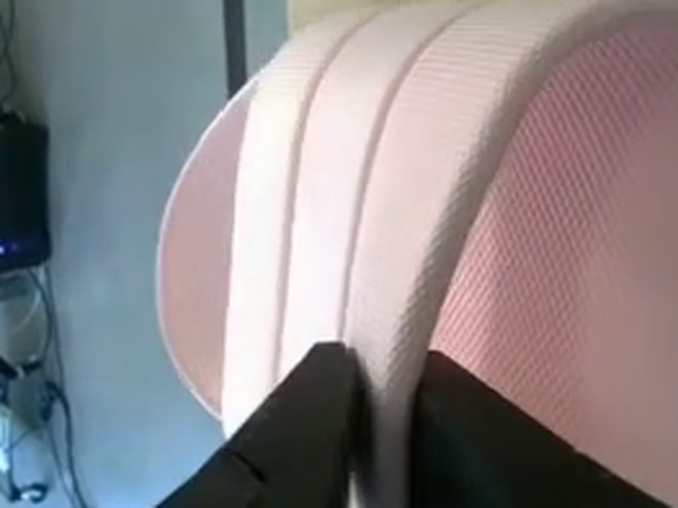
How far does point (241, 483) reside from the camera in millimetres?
67

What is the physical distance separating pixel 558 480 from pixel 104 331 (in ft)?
8.60

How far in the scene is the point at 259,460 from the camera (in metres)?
0.07

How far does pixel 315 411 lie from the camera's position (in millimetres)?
82

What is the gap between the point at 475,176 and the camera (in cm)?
9.2

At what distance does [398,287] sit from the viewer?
95mm

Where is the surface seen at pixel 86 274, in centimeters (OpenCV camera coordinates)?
(-79.0, 6.5, 258.5)

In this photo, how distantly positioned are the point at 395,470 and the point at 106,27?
2.29 meters

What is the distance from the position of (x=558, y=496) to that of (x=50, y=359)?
10.062 ft

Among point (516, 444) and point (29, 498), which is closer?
point (516, 444)

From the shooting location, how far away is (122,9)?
2.13m

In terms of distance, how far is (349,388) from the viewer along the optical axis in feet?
0.30

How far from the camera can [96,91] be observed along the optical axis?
2.32 metres

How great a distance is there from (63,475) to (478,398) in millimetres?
3245

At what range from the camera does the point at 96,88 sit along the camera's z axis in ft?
7.59

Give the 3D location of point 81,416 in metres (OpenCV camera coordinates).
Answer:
(-0.884, 0.556, 2.837)

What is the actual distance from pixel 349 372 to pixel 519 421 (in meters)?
0.02

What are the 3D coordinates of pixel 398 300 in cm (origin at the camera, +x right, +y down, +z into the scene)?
(0.7, 0.5, 9.5)
